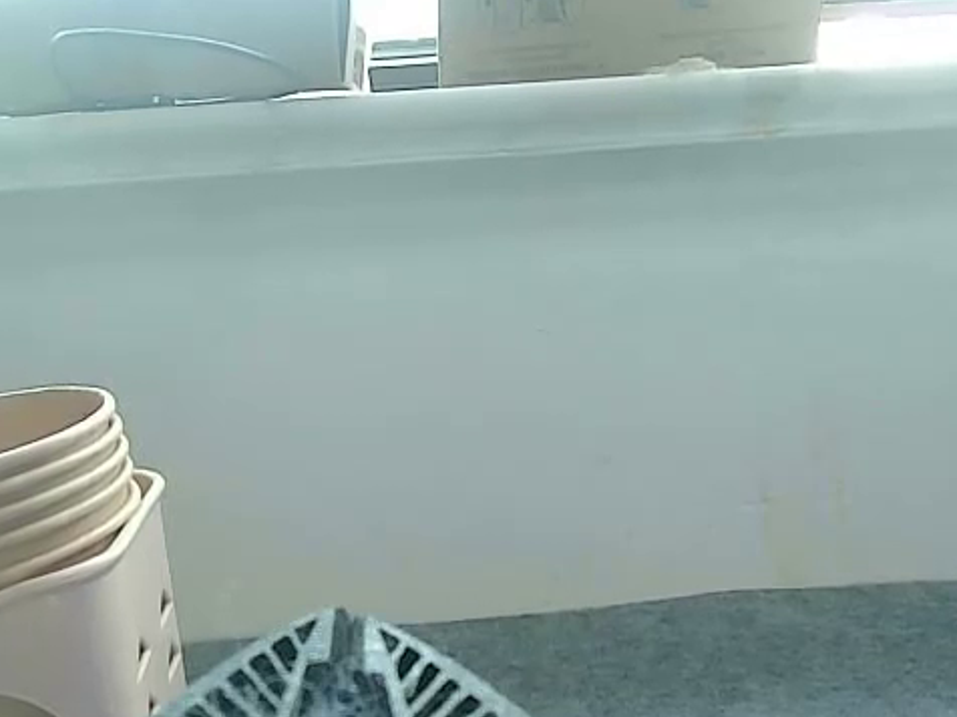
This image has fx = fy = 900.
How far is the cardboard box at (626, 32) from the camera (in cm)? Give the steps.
Physical span ≈ 18.1 cm
Opposite edges: (441, 32), (817, 32)
Apparent span = 817 - 441 = 376 px
Depth = focal length × physical span / apparent span = 900 × 18.1 / 376 = 43.3 cm
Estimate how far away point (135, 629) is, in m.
0.213
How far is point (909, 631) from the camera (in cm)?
45.1
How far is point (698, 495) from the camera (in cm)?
48.3
